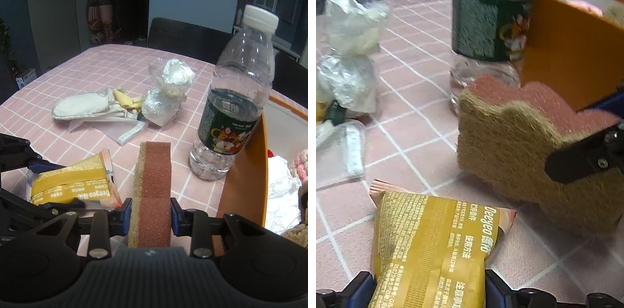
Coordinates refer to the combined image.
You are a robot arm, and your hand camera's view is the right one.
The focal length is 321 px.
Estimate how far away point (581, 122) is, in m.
0.149
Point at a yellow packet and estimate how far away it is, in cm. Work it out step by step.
Position in the image: (436, 258)
Edges: (376, 280), (484, 298)
Apparent size = sqrt((484 - 376)**2 + (298 - 280)**2) = 109 px
True size ~ 4.3 cm
Distance = focal length * true size / apparent size = 321 * 4.3 / 109 = 12.7 cm
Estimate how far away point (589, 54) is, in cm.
19.4
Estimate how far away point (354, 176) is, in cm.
22.5
